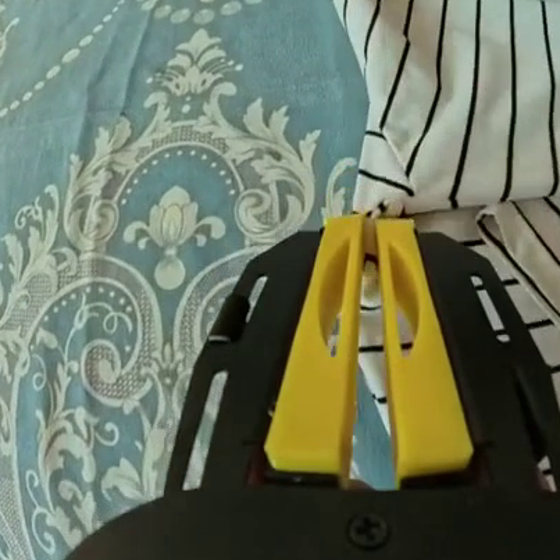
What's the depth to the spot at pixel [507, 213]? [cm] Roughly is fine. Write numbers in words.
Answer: Twenty-one centimetres
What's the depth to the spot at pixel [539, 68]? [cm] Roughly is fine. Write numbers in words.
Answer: Twenty-four centimetres
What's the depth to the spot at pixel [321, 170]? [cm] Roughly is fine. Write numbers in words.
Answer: Twenty-seven centimetres
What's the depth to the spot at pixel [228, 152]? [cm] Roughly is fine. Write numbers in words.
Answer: Twenty-nine centimetres
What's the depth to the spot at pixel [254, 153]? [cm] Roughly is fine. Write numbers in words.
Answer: Twenty-nine centimetres
